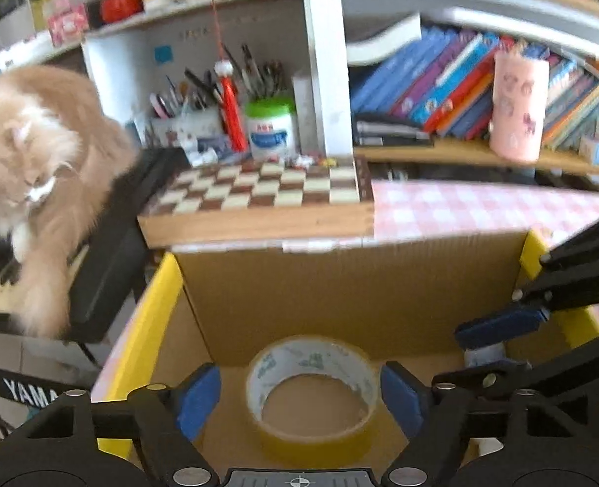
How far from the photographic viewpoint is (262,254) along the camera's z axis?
0.220 metres

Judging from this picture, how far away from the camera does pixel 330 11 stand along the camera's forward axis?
0.409 m

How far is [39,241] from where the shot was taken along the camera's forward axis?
0.403 meters

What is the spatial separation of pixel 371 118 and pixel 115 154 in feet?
1.320

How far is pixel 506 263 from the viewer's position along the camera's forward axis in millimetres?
214

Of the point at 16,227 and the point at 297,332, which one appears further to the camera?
the point at 16,227

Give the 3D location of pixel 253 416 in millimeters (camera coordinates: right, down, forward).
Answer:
(-28, 102, 201)

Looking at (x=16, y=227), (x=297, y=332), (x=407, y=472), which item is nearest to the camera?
(x=407, y=472)

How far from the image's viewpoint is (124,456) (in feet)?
0.415

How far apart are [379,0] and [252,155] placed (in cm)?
39.7

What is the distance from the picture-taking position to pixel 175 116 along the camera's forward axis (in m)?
0.667

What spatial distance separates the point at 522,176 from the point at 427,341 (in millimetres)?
451

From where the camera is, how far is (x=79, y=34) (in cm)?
49.3

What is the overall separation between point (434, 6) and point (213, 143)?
48.2 cm

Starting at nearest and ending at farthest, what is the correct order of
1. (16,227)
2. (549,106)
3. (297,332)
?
(297,332), (16,227), (549,106)

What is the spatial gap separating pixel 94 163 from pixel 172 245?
0.193 meters

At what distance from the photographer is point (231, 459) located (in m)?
0.217

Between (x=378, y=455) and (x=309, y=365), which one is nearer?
(x=378, y=455)

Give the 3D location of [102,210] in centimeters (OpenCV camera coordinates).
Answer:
(-27.6, -5.2, 46.5)

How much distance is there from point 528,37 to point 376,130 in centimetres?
31.6

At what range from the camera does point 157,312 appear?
189 mm

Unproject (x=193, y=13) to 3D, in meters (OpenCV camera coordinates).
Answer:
(-0.215, -0.476, 0.625)

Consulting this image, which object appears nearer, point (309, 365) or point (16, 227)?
point (309, 365)
